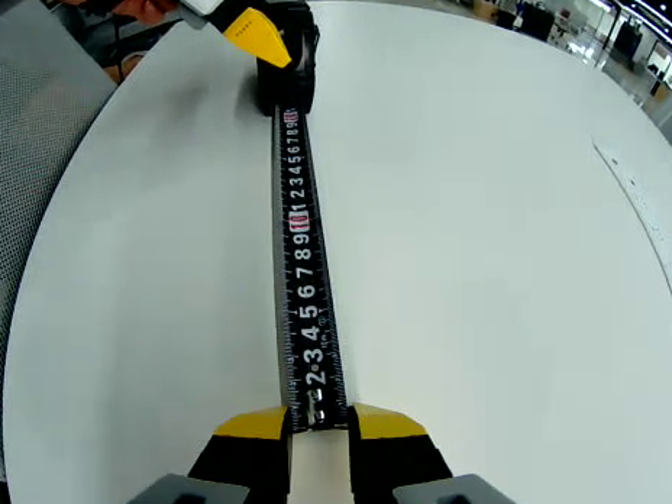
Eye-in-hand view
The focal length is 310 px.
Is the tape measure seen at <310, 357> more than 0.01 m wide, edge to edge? yes
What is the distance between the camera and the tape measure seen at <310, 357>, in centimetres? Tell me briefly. The tape measure seen at <310, 357> lies at roughly 12.3 cm from the camera.
